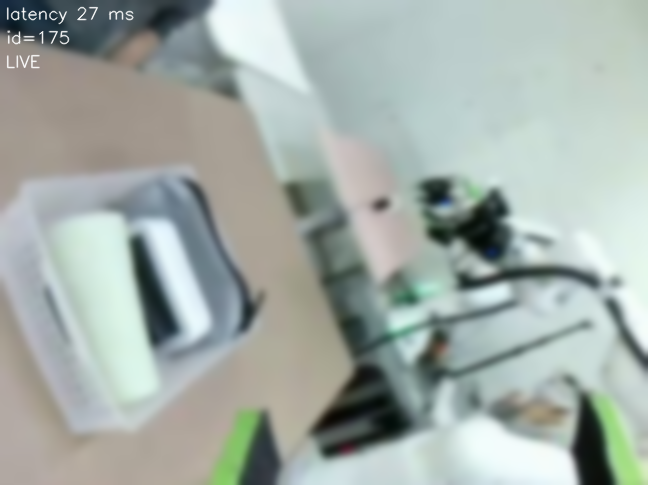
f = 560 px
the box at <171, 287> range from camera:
21 inches
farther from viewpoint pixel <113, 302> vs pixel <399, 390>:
pixel <399, 390>
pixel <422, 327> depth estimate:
79 inches
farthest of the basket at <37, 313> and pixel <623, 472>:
the basket at <37, 313>
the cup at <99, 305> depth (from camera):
18 inches
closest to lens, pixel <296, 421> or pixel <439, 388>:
pixel <296, 421>
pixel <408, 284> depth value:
99 inches
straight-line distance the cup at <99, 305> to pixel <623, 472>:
17 inches
